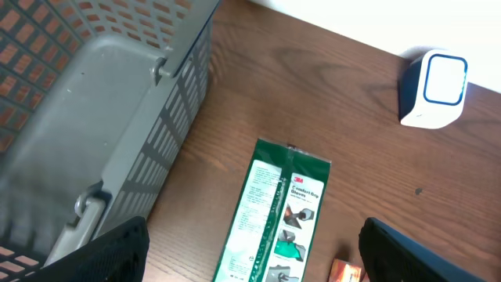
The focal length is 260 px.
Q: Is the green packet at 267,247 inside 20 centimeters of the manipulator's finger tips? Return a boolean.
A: False
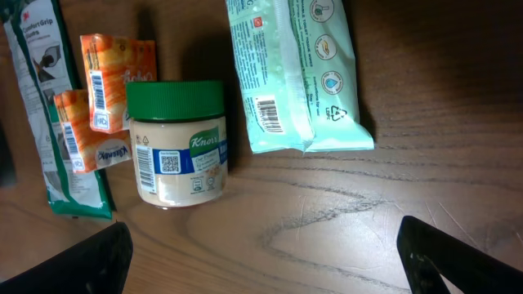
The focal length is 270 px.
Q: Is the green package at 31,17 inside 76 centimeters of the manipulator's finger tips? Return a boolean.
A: True
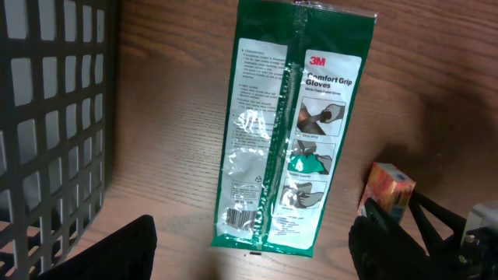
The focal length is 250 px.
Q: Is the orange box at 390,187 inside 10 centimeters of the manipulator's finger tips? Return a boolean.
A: False
